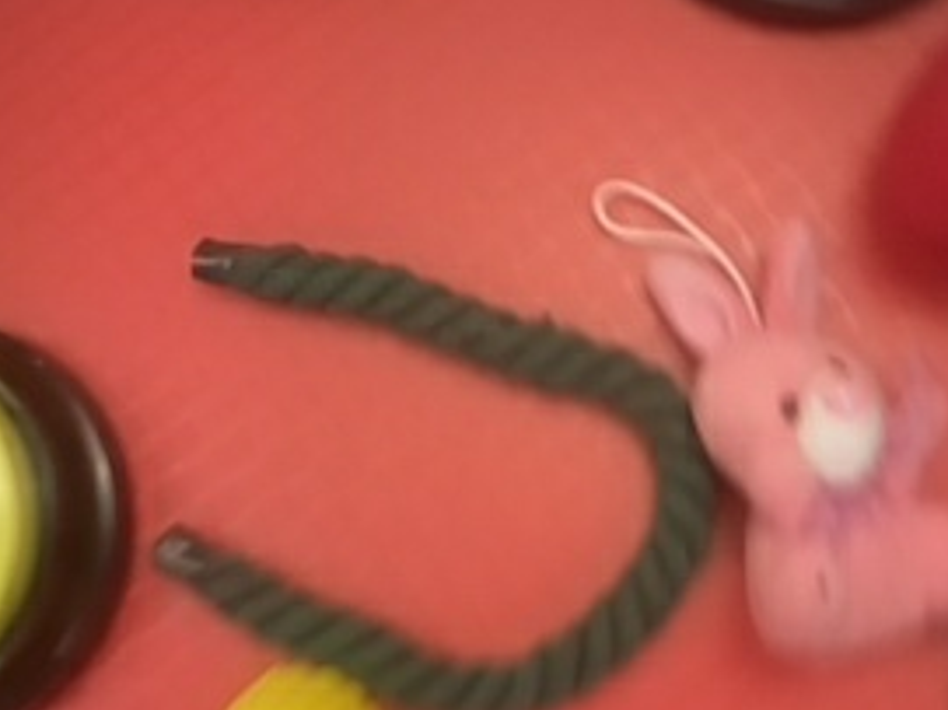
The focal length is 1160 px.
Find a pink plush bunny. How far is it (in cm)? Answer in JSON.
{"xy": [862, 568], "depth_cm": 20.5}
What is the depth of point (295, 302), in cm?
23.0
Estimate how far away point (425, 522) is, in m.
0.232
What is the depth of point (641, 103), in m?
0.243
